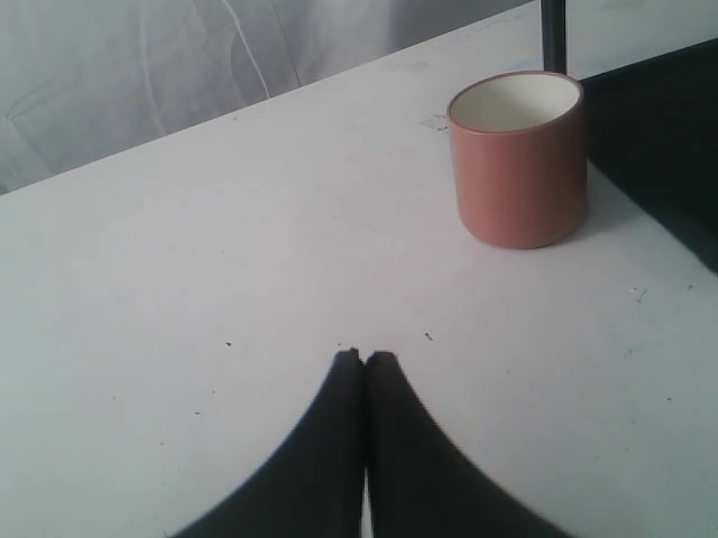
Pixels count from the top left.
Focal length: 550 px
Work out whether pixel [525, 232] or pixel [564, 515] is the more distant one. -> pixel [525, 232]
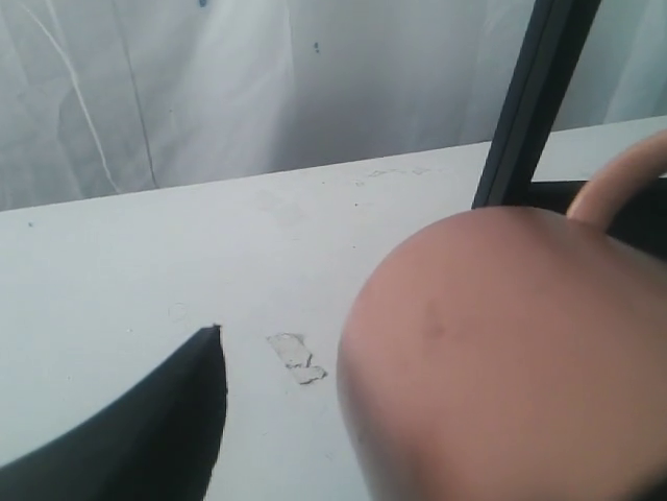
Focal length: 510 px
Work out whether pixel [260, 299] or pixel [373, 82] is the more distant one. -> pixel [373, 82]
